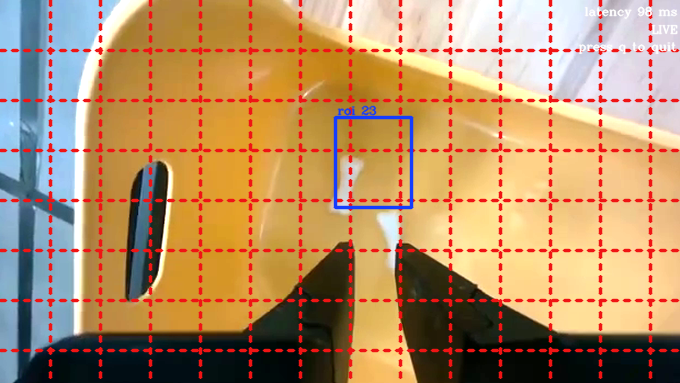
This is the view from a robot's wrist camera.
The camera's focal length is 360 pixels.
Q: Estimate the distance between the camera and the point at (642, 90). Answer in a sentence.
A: Measured from the camera, the point at (642, 90) is 118 mm away.
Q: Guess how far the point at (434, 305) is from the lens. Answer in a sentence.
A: The camera sees the point at (434, 305) at a depth of 70 mm.
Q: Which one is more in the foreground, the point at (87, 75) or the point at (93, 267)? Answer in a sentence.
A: Between the point at (93, 267) and the point at (87, 75), the nearer to the camera turns out to be the point at (87, 75).
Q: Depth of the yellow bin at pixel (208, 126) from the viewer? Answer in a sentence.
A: The distance from the camera to the yellow bin at pixel (208, 126) is 109 mm.
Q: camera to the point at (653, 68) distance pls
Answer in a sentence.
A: In this image, the depth of the point at (653, 68) is roughly 115 mm.
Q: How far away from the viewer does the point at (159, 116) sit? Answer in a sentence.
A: The camera sees the point at (159, 116) at a depth of 91 mm.
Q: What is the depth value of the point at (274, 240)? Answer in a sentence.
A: The point at (274, 240) has a depth from the camera of 161 mm.
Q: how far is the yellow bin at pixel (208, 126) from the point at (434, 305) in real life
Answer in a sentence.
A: The 3D distance between the point at (434, 305) and the yellow bin at pixel (208, 126) comes to 82 mm.
